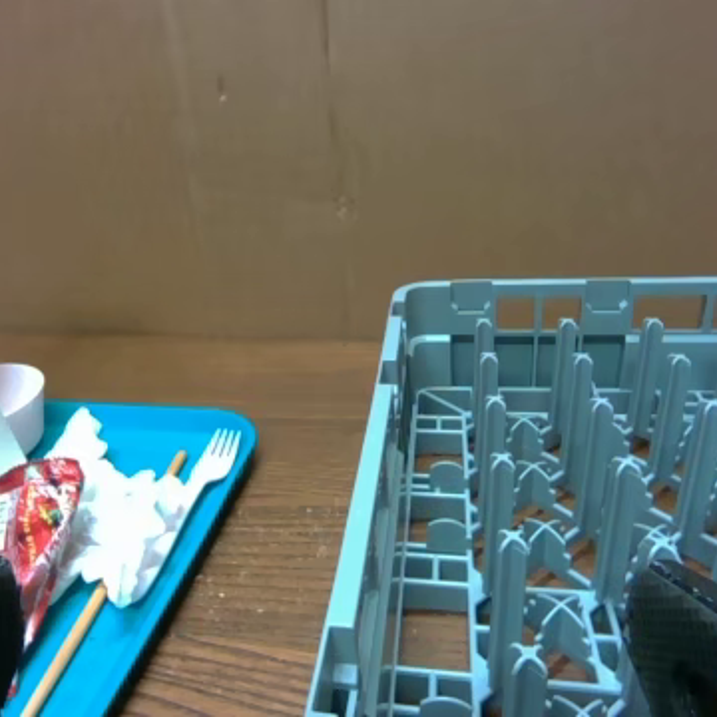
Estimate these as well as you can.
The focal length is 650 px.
Hooking the teal tray at (146,431) and towing it rightward across the picture would take it which way, toward the centre or away from the centre?

toward the centre

If the red wrapper were nudged away from the picture's centre line, which way would it travel, right or left?

left

If the red wrapper were pushed farther away from the gripper in the camera view, which side of the gripper would it end up on, right or left?

left

